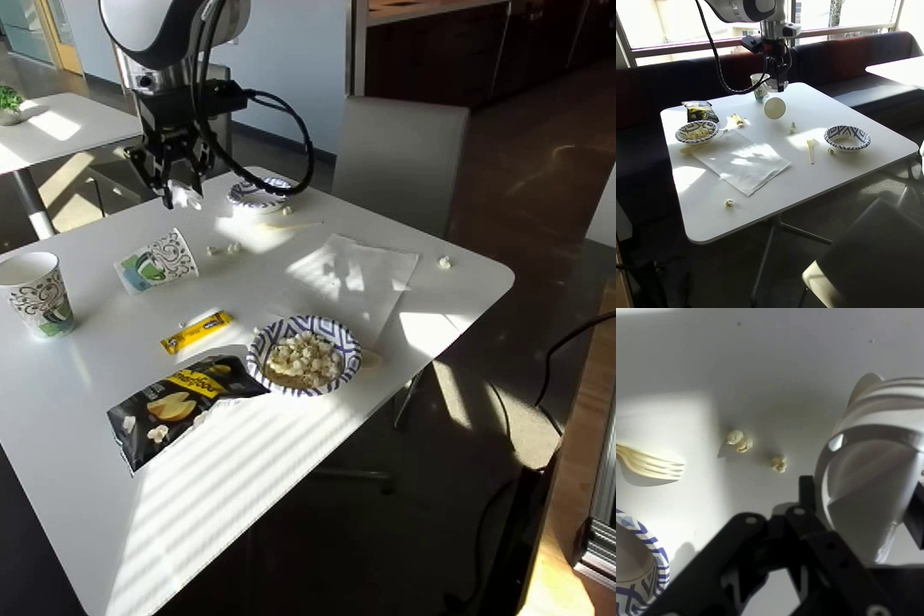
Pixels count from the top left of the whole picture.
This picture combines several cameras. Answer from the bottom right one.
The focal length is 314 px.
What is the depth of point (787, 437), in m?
0.303
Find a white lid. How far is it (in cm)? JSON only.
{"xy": [873, 479], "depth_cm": 14.6}
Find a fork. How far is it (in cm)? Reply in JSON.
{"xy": [643, 462], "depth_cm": 30.3}
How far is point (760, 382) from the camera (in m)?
0.282
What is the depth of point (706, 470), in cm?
31.8
